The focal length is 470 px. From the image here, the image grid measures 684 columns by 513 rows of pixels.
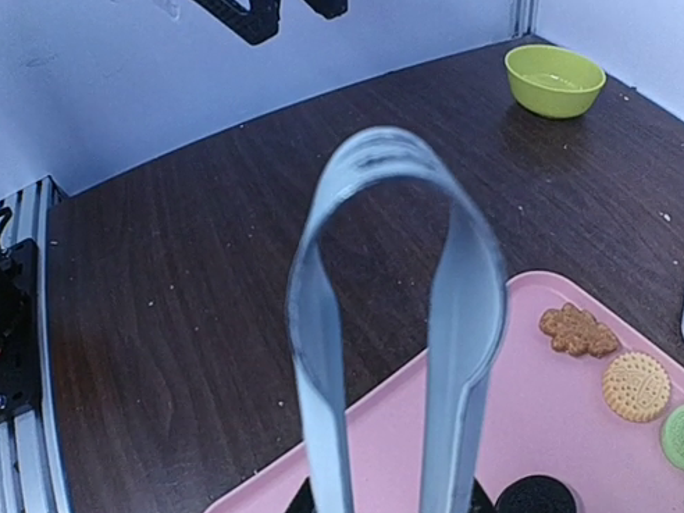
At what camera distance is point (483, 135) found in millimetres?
454

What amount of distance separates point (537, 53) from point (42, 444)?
0.62 meters

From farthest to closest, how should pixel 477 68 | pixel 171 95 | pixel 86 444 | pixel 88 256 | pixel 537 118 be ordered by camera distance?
1. pixel 477 68
2. pixel 171 95
3. pixel 537 118
4. pixel 88 256
5. pixel 86 444

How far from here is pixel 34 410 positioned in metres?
0.30

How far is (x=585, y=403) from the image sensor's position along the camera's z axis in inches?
10.21

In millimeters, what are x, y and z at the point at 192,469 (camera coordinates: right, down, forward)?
(-96, 133, 268)

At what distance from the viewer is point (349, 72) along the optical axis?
599mm

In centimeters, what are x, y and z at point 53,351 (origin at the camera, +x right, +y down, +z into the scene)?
(-23.9, 7.9, 33.7)

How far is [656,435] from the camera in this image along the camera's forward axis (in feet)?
0.77

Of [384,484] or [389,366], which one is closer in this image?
[384,484]

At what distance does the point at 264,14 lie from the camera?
177 mm

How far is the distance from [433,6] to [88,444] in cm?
63.5

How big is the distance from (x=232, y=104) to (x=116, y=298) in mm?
299

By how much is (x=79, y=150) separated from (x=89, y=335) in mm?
275

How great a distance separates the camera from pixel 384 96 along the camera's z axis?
52.2cm

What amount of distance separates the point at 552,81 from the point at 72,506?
0.61 m

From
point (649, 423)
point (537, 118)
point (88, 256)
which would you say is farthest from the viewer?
point (537, 118)

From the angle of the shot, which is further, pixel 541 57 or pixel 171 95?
pixel 171 95

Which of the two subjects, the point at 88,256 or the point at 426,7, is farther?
the point at 426,7

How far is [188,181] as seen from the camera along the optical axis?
0.46 meters

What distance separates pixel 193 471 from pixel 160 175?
1.030 feet

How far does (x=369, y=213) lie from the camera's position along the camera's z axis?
39.6 centimetres

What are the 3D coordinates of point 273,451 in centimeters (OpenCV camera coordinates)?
(-4.4, 11.9, 27.3)
